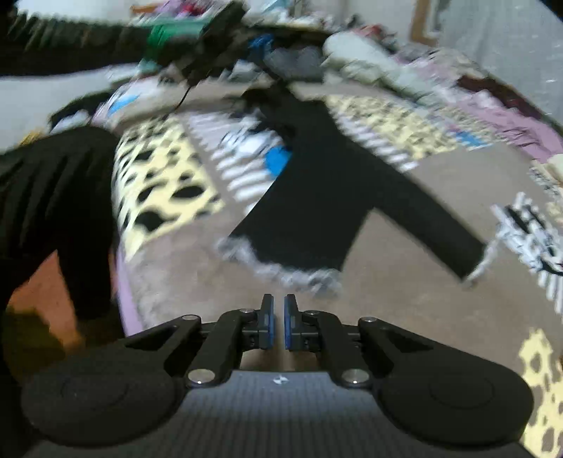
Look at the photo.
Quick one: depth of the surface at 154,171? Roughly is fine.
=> 29 cm
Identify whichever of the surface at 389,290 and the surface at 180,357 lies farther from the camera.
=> The surface at 389,290
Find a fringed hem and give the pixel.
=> 281,271
